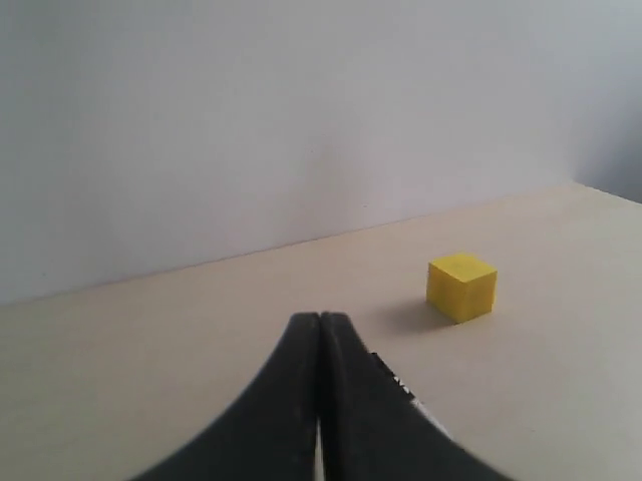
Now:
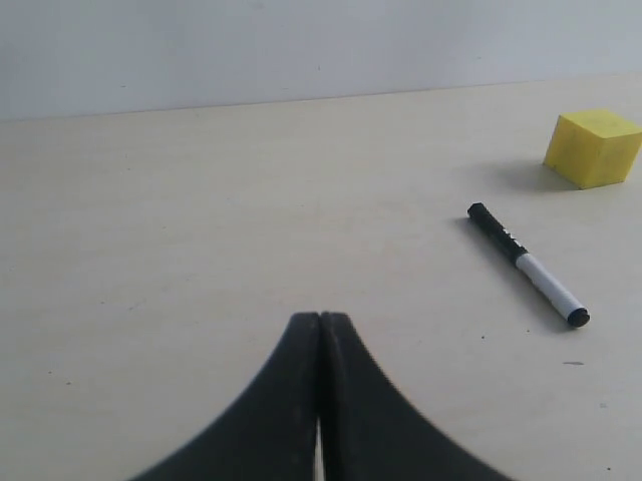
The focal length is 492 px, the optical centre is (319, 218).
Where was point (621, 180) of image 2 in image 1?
[489, 310]
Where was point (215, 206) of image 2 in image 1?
[136, 390]
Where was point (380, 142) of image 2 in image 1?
[288, 297]
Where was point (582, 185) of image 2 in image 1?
[458, 320]
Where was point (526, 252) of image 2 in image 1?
[413, 397]
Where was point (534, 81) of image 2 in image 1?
[416, 218]
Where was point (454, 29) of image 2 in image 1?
[342, 187]
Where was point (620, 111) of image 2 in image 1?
[486, 241]
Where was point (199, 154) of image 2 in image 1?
[120, 333]
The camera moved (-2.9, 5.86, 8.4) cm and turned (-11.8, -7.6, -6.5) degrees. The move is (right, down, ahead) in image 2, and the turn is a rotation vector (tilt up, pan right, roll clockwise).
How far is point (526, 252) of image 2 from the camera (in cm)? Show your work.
Match in image 1: (413, 397)
Lens distortion: small
Corrected for the turn = (413, 397) rotated by (11.8, 7.6, 6.5) degrees = (461, 305)
Parallax in x = 461 − 526 = -65 px
Pixels from centre = 461 − 319 = 142 px
Depth = (focal length × move right − pixels from centre × move ahead) ÷ parallax = (492 × (-2.9) − 142 × 8.4) ÷ (-65) = (-1426.8 − 1192.8) ÷ (-65) = -2619.6 ÷ (-65) = 40.3 cm
